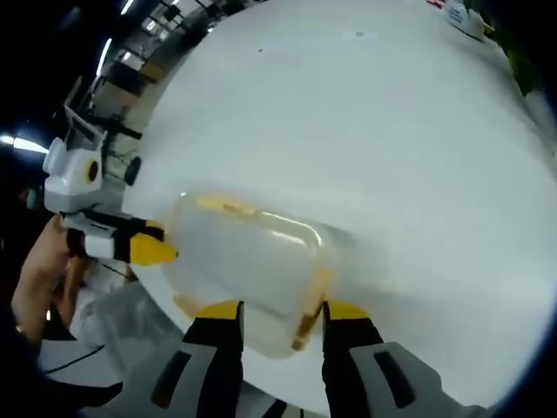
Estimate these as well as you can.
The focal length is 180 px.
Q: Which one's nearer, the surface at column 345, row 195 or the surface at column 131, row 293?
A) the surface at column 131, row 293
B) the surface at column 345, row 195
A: B
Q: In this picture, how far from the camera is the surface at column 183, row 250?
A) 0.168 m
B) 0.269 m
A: B
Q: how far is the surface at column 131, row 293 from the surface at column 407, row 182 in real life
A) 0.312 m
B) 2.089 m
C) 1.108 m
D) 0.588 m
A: D
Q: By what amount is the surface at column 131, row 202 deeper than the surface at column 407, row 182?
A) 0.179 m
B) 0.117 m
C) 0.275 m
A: C
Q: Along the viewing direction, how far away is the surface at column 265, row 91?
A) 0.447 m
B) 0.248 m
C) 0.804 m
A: B
